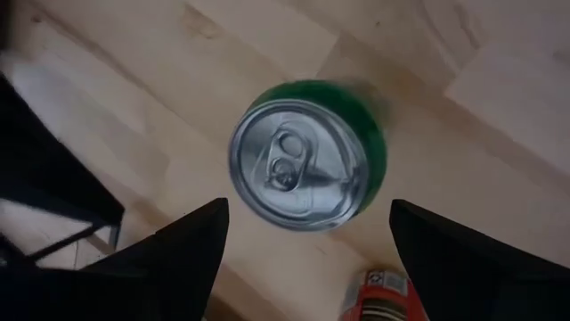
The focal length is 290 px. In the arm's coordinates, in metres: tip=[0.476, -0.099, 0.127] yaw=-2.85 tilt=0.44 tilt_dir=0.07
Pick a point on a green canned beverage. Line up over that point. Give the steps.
Green canned beverage: pixel (306, 165)
Where the gripper would land: (313, 213)
Error right in the image ≈ -0.001 m
Error up in the image ≈ 0.020 m
Image right, in the arm's axes = (cos(yaw), sin(yaw)) = (cos(-2.85), sin(-2.85)) = (-0.958, -0.287)
Image up, in the arm's axes = (-sin(yaw), cos(yaw)) = (0.287, -0.958)
Move = error right × image right + error up × image up = -0.001 × (-0.958, -0.287) + 0.020 × (0.287, -0.958) = (0.007, -0.019) m
Goal = tip + move = (0.476, -0.099) + (0.007, -0.019) = (0.483, -0.118) m
Length of the move = √(0.007² + (-0.019)²) = 0.02025 m
Lined up before the move (within 0.02 m)? 0.02025 ≥ 0.02, so no
